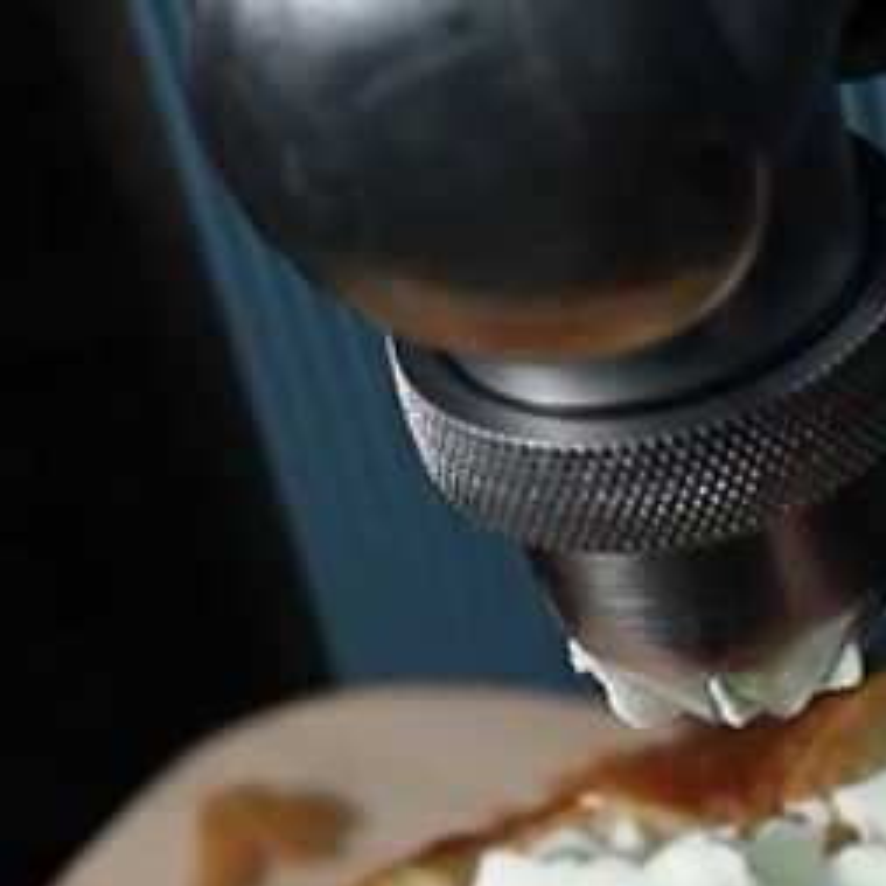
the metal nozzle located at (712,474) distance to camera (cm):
37.4
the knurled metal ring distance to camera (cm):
37.3
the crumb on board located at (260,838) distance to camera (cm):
58.7
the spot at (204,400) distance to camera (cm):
71.4
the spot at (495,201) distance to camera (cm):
35.2
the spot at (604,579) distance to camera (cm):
39.1
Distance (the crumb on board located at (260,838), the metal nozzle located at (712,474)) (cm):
22.4
